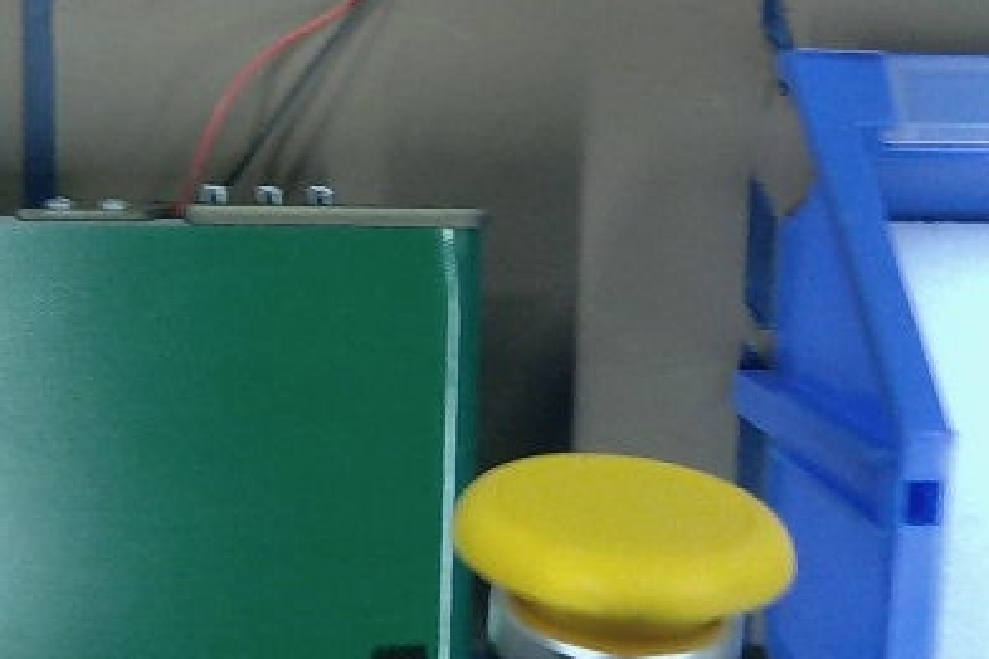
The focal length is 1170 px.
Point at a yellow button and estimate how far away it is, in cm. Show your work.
Pixel: (630, 549)
Edges: (459, 552), (791, 552)
Size in the image = 791 - 459 = 332 px
Actual size: about 4.1 cm
Distance from the camera = focal length * actual size / size in the image = 1170 * 4.1 / 332 = 14.4 cm
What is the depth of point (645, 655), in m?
0.132
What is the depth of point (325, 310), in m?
0.320
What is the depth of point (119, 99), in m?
0.377
